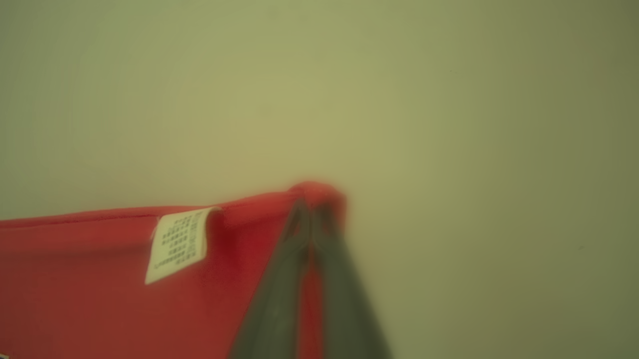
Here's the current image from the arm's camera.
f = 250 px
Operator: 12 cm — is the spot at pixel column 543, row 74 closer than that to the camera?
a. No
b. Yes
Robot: a.
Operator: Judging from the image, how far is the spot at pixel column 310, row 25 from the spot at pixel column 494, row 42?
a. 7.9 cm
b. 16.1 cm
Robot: b.
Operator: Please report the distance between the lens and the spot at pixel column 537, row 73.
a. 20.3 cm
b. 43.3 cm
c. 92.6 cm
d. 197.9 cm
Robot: a.
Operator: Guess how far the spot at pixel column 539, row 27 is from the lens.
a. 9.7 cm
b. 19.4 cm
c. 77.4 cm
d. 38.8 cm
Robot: b.
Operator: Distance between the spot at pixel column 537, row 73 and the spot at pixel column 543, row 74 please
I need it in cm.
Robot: 0.5 cm
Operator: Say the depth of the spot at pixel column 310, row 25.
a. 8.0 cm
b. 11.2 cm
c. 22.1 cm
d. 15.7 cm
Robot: c.
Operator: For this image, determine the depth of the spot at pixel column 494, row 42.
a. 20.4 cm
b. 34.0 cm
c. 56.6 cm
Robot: a.
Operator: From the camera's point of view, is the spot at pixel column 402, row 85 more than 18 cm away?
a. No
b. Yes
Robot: b.
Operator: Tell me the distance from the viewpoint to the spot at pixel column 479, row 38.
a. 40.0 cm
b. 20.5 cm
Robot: b.
